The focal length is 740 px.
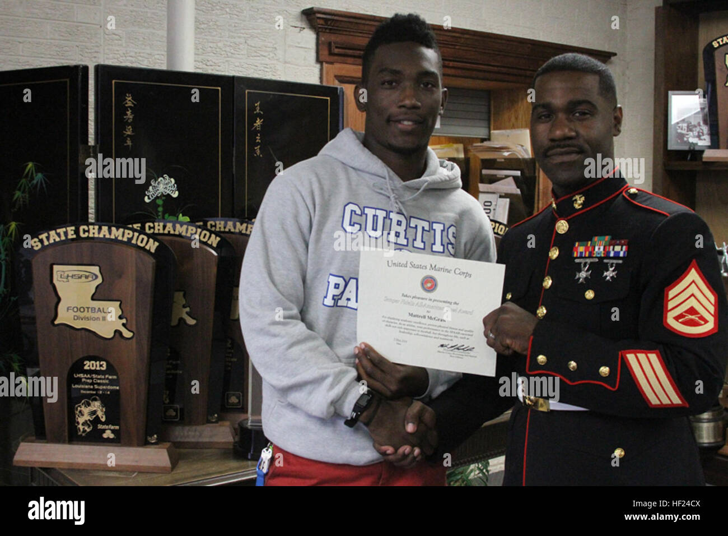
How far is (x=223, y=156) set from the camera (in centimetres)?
206

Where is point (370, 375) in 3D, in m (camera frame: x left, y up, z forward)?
(-0.01, -0.20, 1.39)

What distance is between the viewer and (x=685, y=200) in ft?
11.7

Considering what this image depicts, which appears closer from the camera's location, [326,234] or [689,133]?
[326,234]

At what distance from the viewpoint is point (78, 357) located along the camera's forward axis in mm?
1549

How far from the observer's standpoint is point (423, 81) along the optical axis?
150cm

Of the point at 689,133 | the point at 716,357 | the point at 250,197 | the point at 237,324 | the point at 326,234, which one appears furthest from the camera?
the point at 689,133

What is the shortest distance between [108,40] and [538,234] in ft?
6.55

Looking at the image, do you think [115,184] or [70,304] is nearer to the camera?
[70,304]

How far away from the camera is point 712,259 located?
1200 millimetres

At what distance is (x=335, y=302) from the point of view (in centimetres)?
142

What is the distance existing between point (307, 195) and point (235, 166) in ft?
2.40

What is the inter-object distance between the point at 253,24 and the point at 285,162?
1.21m

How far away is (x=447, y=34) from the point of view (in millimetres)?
3656

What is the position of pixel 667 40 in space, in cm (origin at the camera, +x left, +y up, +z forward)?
(-142, 106, 346)

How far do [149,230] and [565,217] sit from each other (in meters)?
0.90

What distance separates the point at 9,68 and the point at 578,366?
7.44 ft

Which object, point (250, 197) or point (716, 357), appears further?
point (250, 197)

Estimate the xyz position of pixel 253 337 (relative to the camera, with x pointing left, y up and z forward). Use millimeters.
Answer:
(205, -128, 1376)

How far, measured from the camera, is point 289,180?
1.44 metres

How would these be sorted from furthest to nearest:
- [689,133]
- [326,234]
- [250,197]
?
[689,133]
[250,197]
[326,234]

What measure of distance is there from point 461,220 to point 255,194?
770mm

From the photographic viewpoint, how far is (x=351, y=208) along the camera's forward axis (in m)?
1.44
